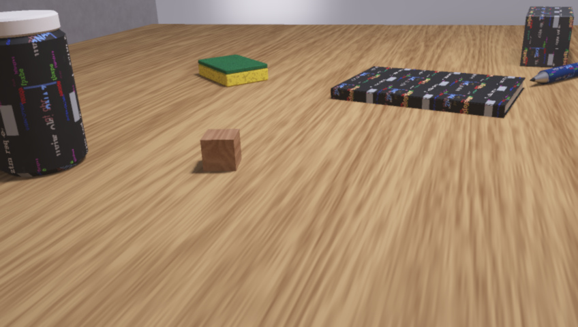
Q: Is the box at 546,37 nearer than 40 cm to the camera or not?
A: no
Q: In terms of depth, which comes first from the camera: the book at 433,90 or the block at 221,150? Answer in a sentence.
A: The block is closest.
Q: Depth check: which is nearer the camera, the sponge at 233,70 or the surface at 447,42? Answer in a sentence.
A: That would be the sponge at 233,70.
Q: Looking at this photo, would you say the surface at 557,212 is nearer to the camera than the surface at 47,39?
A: yes
